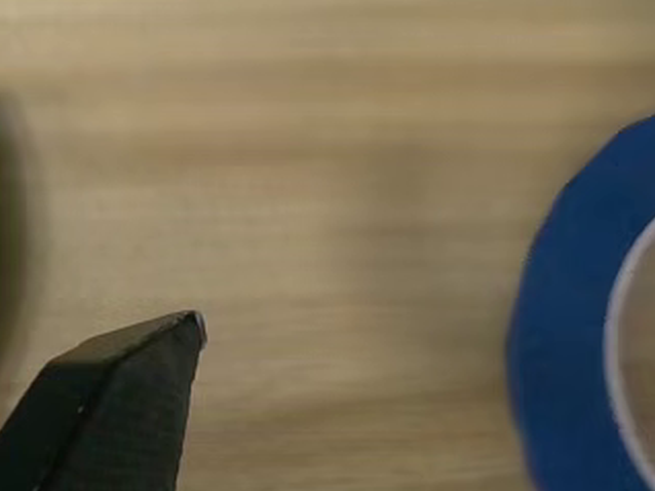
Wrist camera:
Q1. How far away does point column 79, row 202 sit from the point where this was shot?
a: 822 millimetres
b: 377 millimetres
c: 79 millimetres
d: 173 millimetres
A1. d: 173 millimetres

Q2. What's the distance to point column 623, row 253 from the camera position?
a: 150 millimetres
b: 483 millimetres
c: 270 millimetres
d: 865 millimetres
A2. a: 150 millimetres

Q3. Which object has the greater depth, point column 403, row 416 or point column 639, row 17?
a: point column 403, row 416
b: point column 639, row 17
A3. b: point column 639, row 17

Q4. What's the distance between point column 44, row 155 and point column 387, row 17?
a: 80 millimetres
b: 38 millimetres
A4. a: 80 millimetres

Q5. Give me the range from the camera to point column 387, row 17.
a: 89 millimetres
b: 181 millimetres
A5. b: 181 millimetres

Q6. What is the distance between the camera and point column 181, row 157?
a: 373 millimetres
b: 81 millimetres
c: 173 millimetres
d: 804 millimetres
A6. c: 173 millimetres

